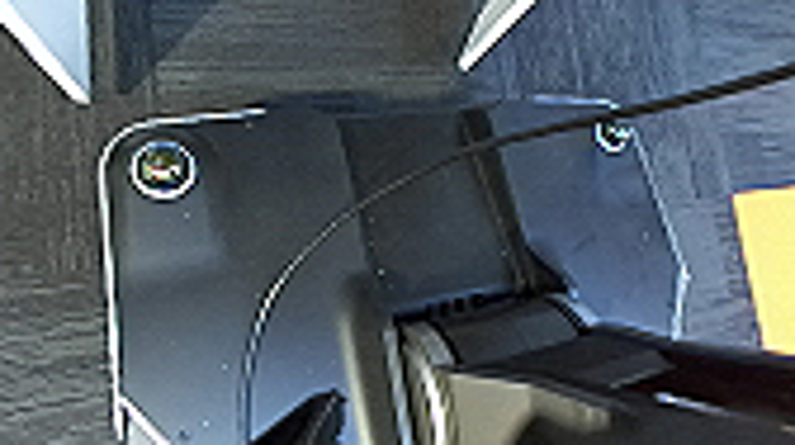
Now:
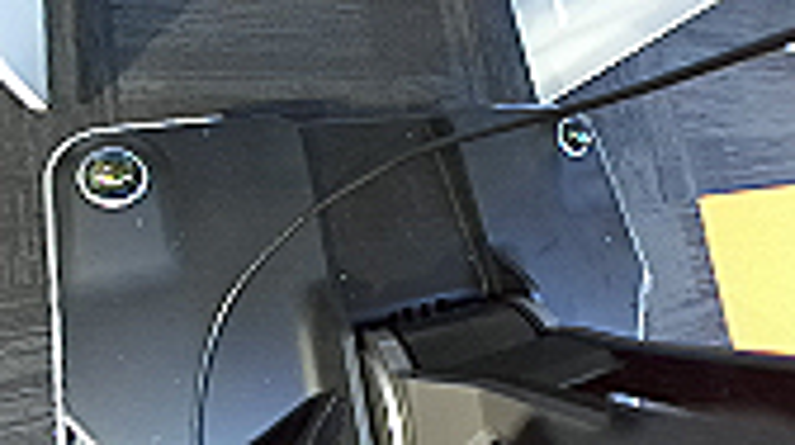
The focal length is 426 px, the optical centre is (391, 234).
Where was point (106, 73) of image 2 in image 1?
[144, 64]
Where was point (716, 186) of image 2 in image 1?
[753, 182]
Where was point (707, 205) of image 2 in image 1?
[742, 201]
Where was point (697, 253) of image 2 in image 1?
[731, 251]
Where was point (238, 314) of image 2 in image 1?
[283, 304]
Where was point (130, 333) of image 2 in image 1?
[180, 322]
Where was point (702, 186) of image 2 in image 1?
[738, 182]
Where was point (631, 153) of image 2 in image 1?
[664, 149]
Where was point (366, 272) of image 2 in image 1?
[403, 265]
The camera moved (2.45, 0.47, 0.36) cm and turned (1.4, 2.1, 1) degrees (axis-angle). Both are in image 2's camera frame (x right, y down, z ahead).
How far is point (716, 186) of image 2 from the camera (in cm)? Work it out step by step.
In image 1: (753, 182)
Lens distortion: small
Without the rotation = (753, 182) rotated by (-1.4, -2.1, -1) degrees = (725, 188)
Disparity in x = 725 − 716 = 9 px, too small to triangulate
Depth ≈ 109.3 cm
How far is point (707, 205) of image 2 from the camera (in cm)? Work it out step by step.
In image 1: (742, 201)
Lens distortion: small
Without the rotation = (742, 201) rotated by (-1.4, -2.1, -1) degrees = (715, 206)
Disparity in x = 715 − 707 = 8 px, too small to triangulate
Depth ≈ 104.2 cm
